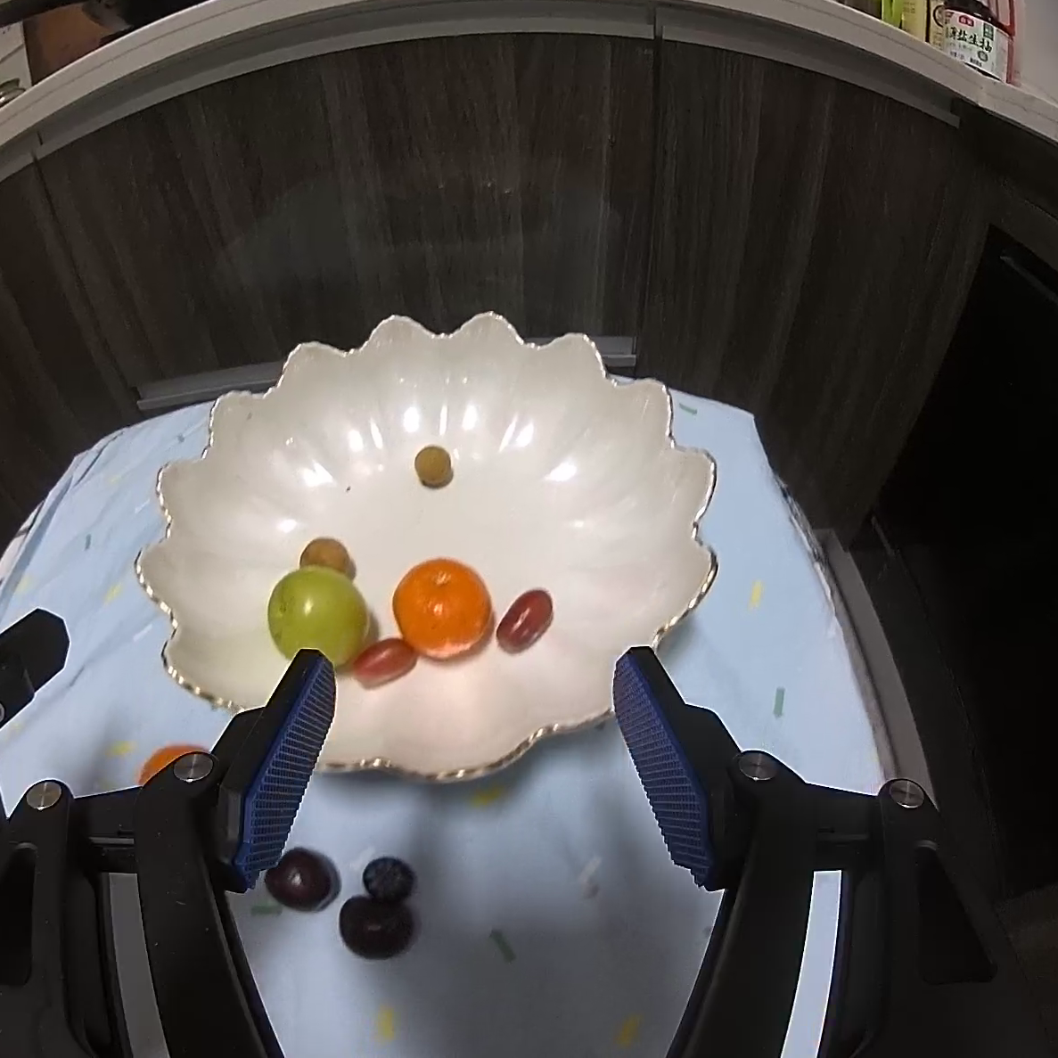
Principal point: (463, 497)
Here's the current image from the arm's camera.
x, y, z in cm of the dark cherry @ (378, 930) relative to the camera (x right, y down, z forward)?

(-3.6, 15.7, 16.1)

